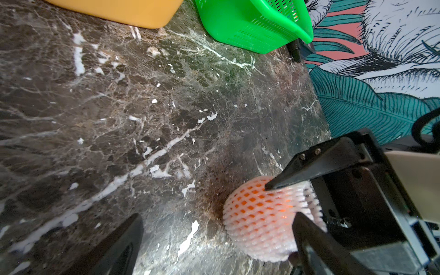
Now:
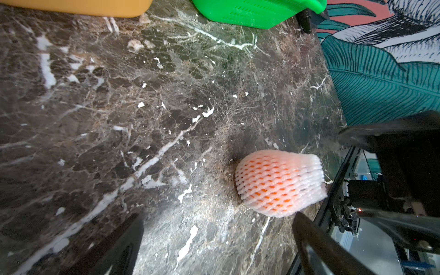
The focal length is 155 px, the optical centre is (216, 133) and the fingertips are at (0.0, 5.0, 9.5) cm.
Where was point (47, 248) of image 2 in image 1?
[57, 221]
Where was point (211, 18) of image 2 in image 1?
[217, 38]
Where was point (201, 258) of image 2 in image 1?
[201, 255]
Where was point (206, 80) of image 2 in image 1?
[211, 88]
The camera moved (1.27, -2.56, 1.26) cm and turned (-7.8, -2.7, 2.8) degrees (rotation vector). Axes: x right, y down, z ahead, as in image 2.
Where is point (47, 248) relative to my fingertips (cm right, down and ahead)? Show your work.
Match in image 1: (57, 221)
Lens distortion: small
With the camera's turn undone = (57, 221) rotated by (7.8, 2.7, -2.8) degrees = (84, 198)
Disparity in y = 198 - 248 = -50 px
Pixels from centre = 198 - 133 = 65 px
Depth = (focal length * move down - pixels from centre * move ahead) / disparity = (155 * (-2.56) - 65 * 1.26) / (-50) = (-396.8 - 81.9) / (-50) = -478.7 / (-50) = 9.6 cm
Right of the camera ≈ -10.5 cm
Down from the camera ≈ 6.8 cm
From the fingertips = (right, down, depth) - fingertips = (-10.5, 6.8, 9.6) - (0.0, 5.0, 9.5) = (-10.5, 1.8, 0.1) cm
Between the fingers? no
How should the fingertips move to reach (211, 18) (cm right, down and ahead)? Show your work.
Match in image 1: (217, 38)
Lens distortion: small, but non-square pixels can throw off triangulation
Depth ≈ 21.9 cm
Right of the camera ≈ -0.6 cm
Down from the camera ≈ -15.3 cm
From the fingertips = (right, down, depth) - fingertips = (-0.6, -15.3, 21.9) - (0.0, 5.0, 9.5) = (-0.6, -20.3, 12.4) cm
Between the fingers? no
